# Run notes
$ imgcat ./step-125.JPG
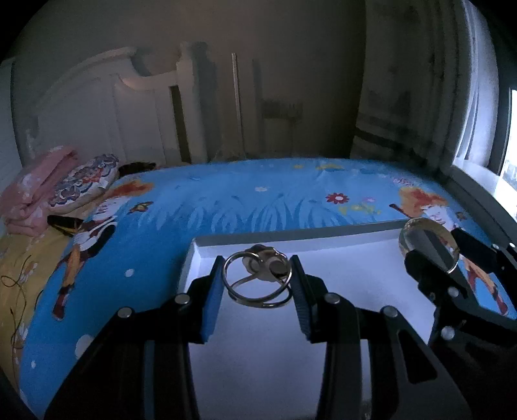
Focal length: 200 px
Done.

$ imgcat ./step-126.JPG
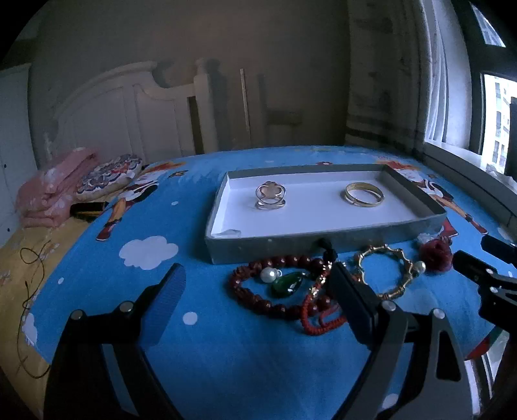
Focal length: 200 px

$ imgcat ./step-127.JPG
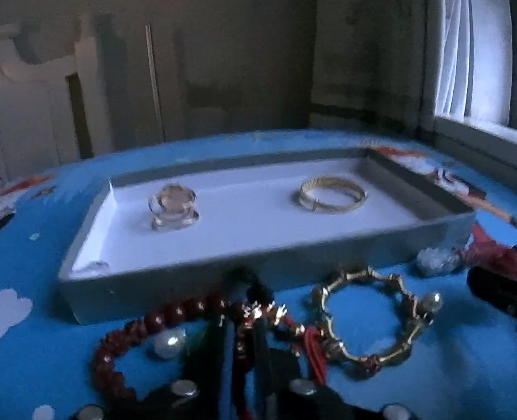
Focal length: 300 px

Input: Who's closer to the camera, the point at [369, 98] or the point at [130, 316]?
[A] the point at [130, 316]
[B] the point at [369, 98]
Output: [A]
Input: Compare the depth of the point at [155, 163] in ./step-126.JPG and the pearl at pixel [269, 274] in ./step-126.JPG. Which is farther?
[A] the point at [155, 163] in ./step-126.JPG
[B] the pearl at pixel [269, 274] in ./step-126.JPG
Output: [A]
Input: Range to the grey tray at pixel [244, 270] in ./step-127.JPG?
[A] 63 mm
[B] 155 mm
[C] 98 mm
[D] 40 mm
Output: [B]
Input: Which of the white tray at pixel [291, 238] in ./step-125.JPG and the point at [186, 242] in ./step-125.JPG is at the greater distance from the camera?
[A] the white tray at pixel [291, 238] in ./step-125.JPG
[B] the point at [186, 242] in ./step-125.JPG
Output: [B]
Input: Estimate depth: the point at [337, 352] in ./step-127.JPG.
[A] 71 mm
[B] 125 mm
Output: [B]
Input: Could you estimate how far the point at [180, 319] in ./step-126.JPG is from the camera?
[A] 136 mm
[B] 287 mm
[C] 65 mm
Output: [A]
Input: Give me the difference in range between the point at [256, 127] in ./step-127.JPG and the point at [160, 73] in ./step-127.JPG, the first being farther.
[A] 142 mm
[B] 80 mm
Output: [A]
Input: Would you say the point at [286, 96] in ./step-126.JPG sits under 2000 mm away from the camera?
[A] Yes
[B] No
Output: [A]
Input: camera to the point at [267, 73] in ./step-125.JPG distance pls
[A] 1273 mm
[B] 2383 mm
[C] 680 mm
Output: [C]
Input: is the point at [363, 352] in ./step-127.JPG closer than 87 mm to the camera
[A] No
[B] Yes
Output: [A]
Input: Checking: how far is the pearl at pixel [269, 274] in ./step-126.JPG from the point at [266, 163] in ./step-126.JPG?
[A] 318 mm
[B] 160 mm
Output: [A]
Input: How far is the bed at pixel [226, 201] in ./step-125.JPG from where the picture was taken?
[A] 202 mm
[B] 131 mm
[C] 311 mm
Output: [C]
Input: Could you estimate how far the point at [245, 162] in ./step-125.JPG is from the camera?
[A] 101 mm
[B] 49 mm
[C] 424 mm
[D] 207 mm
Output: [C]
